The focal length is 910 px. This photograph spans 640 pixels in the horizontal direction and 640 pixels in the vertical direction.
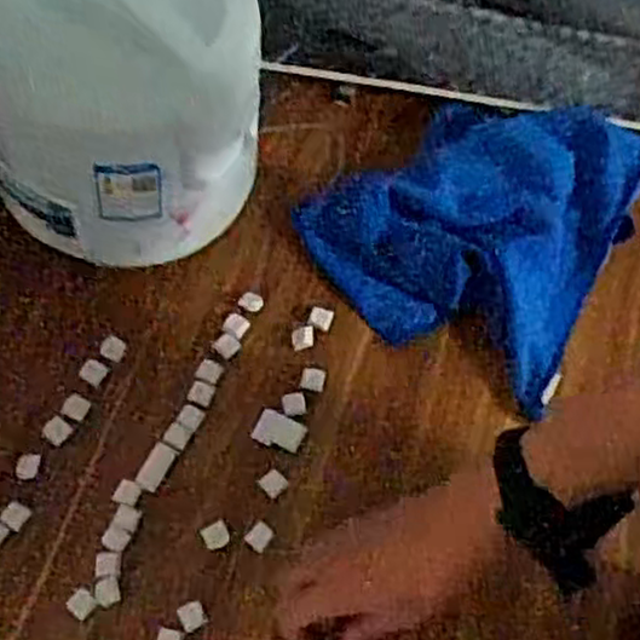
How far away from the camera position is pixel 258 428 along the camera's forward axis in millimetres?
710

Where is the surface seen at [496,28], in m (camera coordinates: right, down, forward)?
(0.175, -0.289, 0.913)

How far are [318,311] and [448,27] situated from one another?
34.3 centimetres

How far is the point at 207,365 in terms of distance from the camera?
731 mm

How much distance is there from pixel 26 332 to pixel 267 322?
0.641 ft

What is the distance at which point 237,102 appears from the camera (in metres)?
0.667

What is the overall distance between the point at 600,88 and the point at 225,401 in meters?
0.551

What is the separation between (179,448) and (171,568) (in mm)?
93

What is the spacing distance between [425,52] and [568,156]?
22.0 centimetres

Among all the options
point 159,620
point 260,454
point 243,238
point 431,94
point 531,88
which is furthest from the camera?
point 531,88

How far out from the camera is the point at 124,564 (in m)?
0.651

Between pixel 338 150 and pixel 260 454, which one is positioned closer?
pixel 260 454

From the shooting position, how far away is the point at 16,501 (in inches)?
26.21

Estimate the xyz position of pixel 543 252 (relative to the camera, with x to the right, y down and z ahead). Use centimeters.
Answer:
(18.9, -5.7, 77.9)

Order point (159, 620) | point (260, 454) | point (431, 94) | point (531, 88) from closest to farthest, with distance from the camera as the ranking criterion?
point (159, 620) → point (260, 454) → point (431, 94) → point (531, 88)

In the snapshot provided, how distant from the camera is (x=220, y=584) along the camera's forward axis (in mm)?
647

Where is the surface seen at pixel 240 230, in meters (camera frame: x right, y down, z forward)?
(-0.069, -0.077, 0.786)

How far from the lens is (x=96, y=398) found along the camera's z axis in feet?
2.362

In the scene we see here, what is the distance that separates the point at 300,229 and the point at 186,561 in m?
0.297

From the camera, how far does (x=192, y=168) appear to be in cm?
65.3

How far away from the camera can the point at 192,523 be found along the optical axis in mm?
667

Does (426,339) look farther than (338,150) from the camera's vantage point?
No

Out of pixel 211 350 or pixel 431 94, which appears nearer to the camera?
pixel 211 350
